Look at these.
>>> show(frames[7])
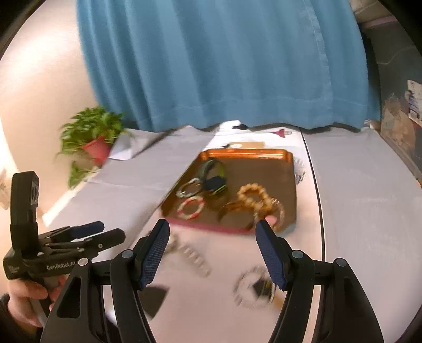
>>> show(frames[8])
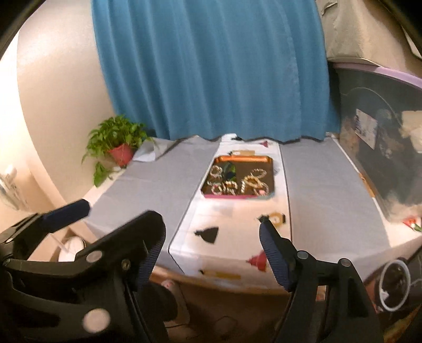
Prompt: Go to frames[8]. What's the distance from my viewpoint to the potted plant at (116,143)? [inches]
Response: 30.3 inches

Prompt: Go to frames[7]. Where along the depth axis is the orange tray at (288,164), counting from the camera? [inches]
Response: 13.7 inches

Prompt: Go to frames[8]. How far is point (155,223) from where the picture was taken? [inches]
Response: 3.3 inches

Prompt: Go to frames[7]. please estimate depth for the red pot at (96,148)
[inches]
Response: 23.0 inches

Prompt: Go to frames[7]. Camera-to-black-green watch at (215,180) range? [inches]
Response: 12.9 inches

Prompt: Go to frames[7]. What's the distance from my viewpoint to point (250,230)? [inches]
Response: 8.6 inches

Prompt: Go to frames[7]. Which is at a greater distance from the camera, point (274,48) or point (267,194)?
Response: point (274,48)

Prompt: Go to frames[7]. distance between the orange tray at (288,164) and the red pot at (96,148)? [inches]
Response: 29.1 inches

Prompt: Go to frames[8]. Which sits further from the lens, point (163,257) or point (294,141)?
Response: point (294,141)

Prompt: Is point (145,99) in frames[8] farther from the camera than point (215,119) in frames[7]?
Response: yep

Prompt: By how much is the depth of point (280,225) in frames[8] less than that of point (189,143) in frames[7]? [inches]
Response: 7.3 inches

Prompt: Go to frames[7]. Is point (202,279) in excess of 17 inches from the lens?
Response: nope

